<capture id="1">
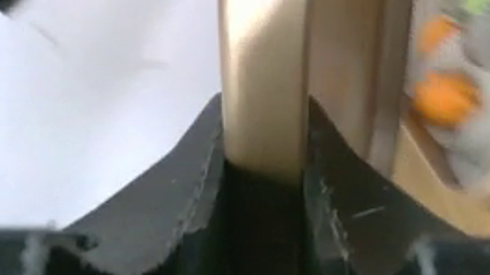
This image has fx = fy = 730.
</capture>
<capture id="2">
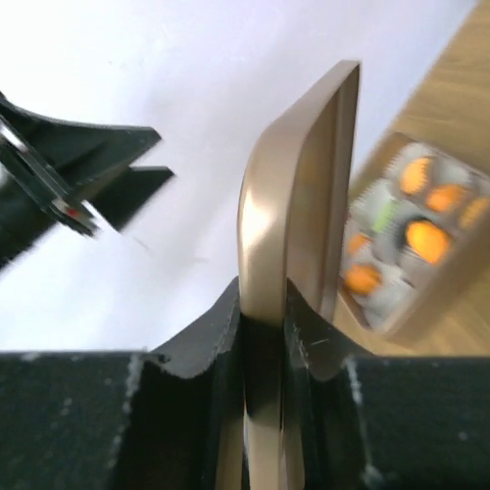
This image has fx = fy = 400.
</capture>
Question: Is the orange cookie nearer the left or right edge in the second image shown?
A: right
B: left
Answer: A

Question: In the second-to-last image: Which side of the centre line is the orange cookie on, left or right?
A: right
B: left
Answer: A

